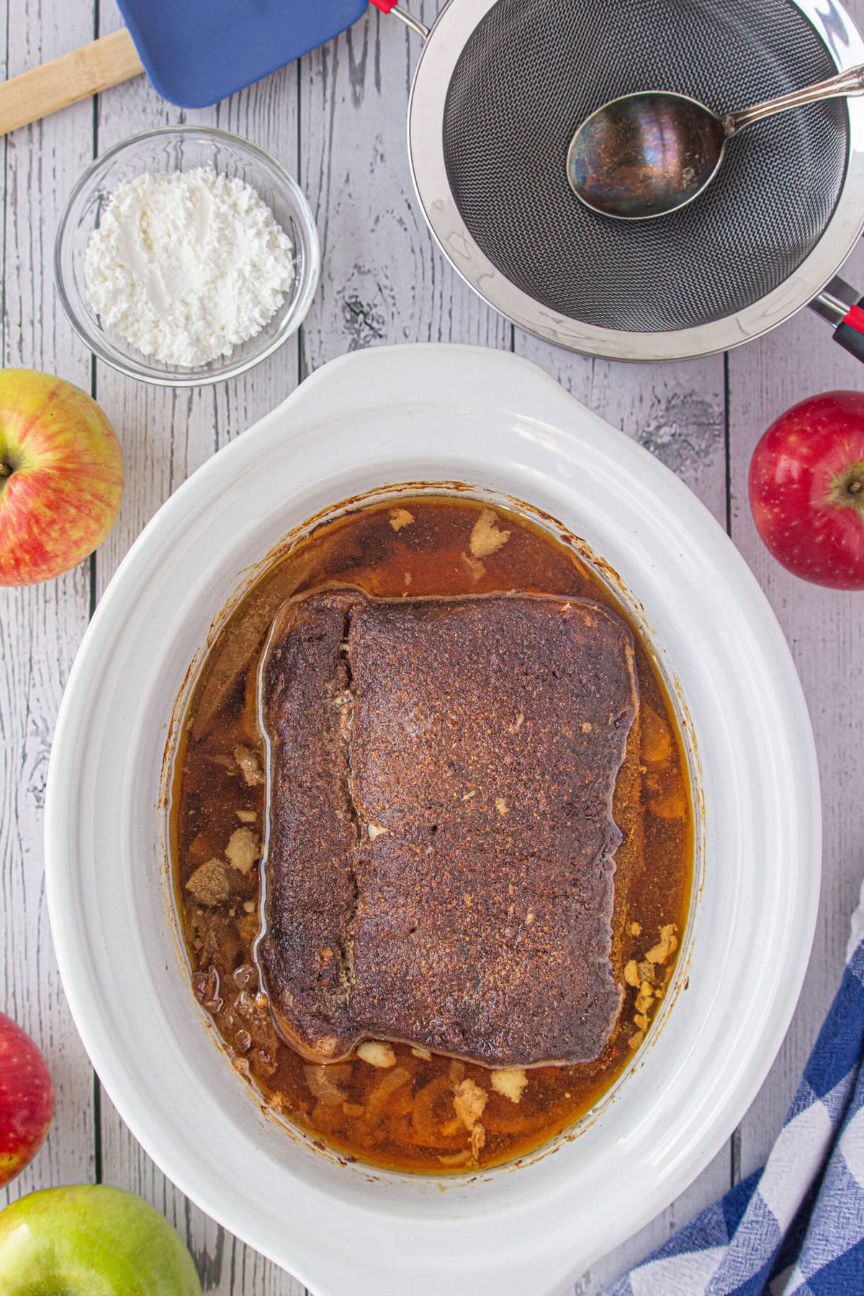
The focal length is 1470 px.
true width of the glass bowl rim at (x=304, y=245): 9.8cm
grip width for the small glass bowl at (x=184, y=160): 9.8cm
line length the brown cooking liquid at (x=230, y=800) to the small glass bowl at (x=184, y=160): 24.4cm
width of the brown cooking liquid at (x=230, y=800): 19.2cm
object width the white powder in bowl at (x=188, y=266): 7.7cm
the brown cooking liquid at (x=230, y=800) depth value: 54.9cm
